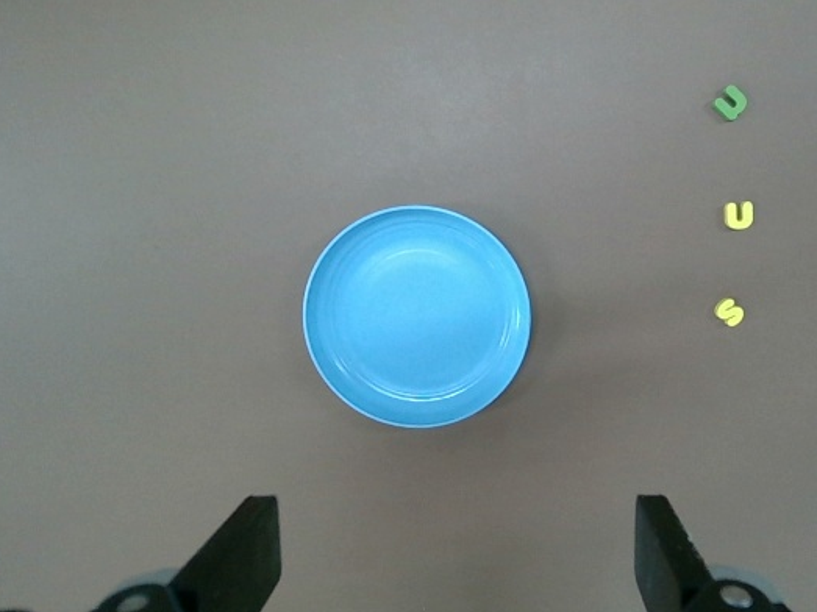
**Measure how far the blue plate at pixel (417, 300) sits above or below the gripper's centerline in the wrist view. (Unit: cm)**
1.1 cm up.

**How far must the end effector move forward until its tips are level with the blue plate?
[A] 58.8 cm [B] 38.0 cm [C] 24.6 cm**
[B] 38.0 cm

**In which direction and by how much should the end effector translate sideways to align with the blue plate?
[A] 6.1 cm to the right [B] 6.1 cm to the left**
[B] 6.1 cm to the left

